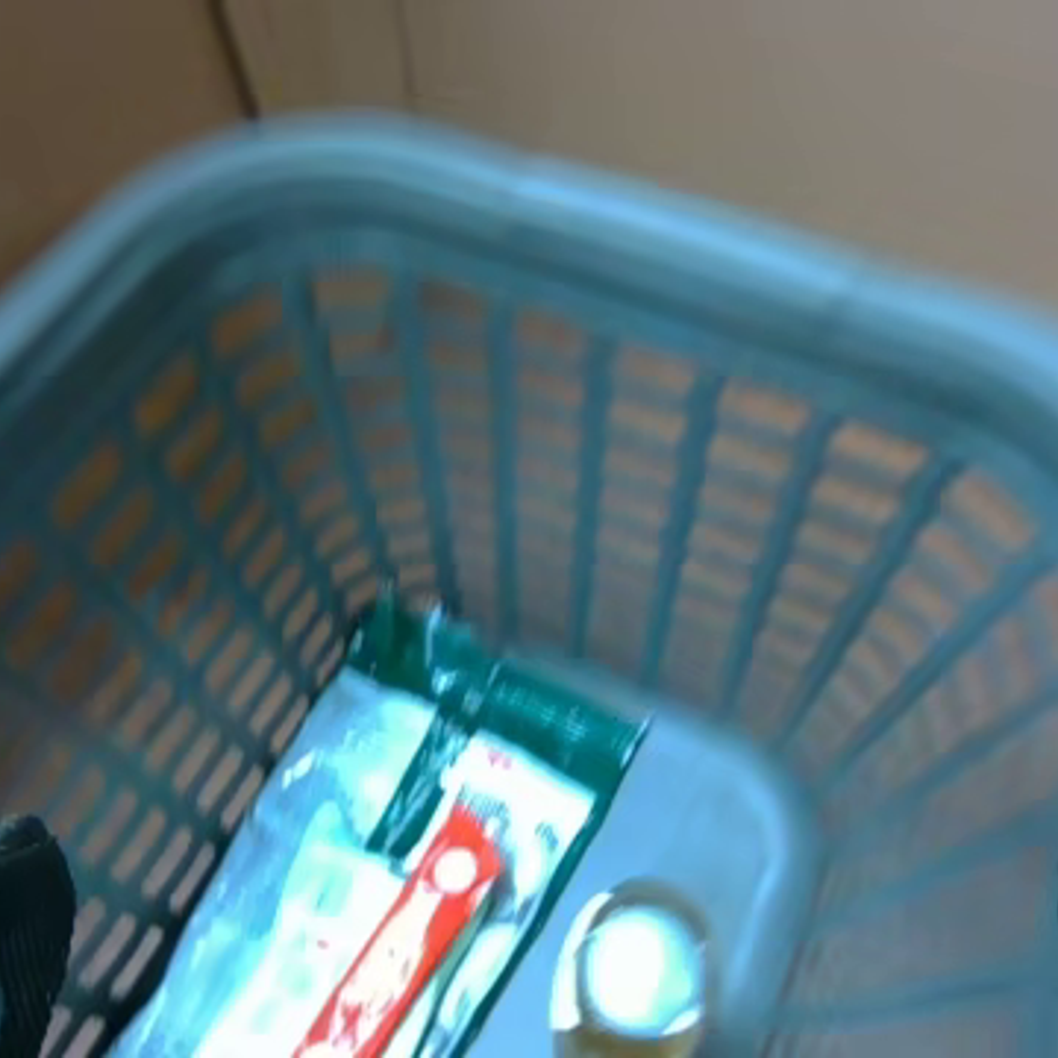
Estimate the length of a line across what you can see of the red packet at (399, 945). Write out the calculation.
Actual size ≈ 2.6 cm
Opposite edges: (376, 930), (436, 969)
Apparent size = √((436 − 376)² + (969 − 930)²) = 72 px
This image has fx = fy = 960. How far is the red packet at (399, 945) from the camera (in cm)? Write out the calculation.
Distance = focal length × actual size / apparent size = 960 × 2.6 / 72 = 34.7 cm
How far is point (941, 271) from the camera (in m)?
0.46
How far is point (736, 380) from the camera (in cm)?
27.3
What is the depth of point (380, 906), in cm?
36.7
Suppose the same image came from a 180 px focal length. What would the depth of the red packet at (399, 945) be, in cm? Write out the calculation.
Distance = focal length × actual size / apparent size = 180 × 2.6 / 72 = 6.5 cm
